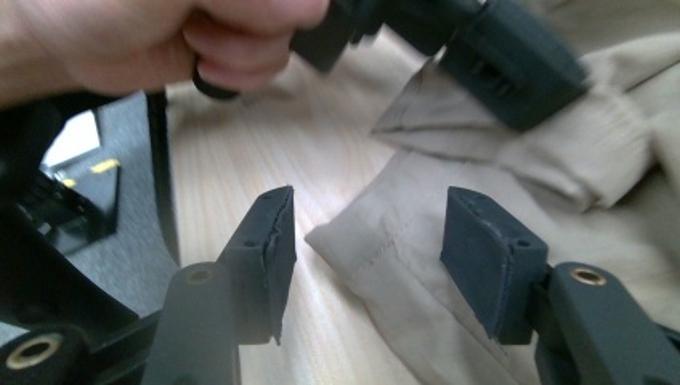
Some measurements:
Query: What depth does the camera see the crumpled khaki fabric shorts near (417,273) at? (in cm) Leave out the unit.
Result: 10.5
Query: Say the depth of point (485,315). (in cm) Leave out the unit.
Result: 7.8
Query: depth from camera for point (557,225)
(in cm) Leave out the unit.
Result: 10.4
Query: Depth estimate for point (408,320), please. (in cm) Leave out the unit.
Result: 10.8
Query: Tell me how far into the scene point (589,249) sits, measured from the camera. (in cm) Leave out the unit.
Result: 9.7
